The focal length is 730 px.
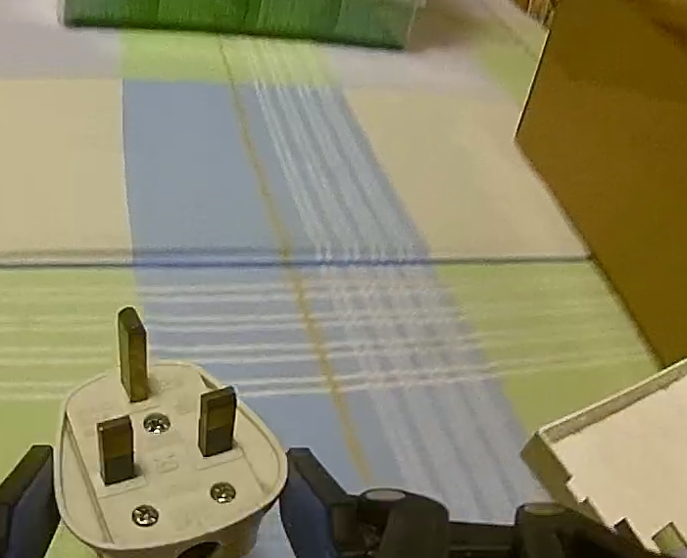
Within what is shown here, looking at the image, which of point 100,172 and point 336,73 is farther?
point 336,73

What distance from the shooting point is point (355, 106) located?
1.556 ft

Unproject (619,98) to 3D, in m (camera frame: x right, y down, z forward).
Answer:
(0.155, -0.096, 0.374)

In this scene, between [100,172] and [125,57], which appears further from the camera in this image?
[125,57]

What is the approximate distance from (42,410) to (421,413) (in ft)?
0.475

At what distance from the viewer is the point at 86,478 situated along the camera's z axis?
0.132 m

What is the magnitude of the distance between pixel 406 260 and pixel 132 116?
0.583 feet

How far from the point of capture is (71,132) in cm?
37.5

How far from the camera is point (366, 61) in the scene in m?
0.535

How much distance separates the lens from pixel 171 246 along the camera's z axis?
324mm

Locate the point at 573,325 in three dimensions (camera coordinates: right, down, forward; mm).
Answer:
(116, 22, 354)

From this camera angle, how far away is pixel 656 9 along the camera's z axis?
43.1 centimetres

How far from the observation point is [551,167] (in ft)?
1.468

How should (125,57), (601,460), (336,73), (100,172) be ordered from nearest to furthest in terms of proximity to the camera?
(601,460), (100,172), (125,57), (336,73)

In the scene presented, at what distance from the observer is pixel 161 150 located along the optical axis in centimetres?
38.3

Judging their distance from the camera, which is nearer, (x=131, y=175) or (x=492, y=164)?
(x=131, y=175)

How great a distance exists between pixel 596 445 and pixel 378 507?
0.088m

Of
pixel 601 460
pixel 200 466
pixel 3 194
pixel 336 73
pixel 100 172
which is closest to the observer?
pixel 200 466

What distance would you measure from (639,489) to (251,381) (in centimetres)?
15.5

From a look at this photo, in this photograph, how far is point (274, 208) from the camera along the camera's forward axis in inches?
14.41

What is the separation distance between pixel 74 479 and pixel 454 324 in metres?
0.227

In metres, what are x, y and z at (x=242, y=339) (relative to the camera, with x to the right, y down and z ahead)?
(-0.040, 0.024, 0.292)

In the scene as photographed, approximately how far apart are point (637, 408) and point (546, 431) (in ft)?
0.141
